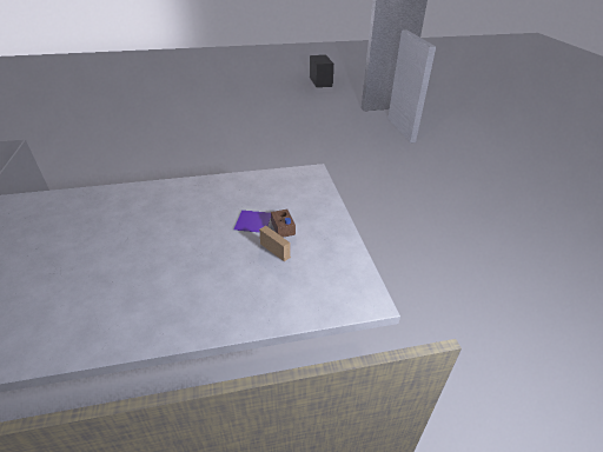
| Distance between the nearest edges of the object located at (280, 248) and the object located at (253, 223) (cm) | 3.2 centimeters |
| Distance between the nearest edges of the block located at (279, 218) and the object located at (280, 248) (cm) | 2.9 centimeters |
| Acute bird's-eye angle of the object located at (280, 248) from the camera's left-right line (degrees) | 45 deg |
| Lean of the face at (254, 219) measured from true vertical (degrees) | 90 deg |
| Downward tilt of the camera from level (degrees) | 39 deg |
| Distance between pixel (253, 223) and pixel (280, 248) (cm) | 17.3 centimeters |
